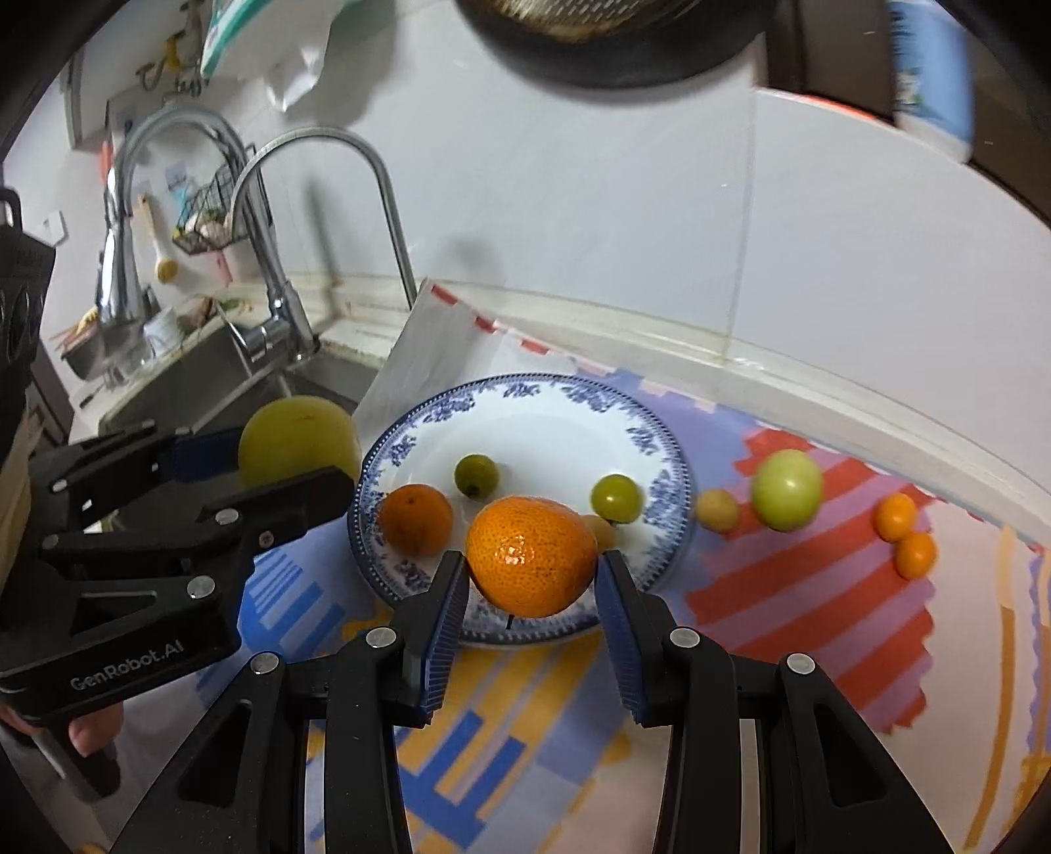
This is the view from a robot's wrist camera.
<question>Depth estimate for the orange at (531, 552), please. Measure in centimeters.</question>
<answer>11.1 cm</answer>
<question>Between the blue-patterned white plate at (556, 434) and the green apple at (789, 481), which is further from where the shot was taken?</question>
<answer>the blue-patterned white plate</answer>
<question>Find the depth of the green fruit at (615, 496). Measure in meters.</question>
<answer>0.222 m</answer>
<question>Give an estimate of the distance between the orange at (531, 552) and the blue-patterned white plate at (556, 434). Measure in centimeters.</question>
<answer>18.3 cm</answer>
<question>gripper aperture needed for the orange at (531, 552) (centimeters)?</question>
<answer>4.0 cm</answer>
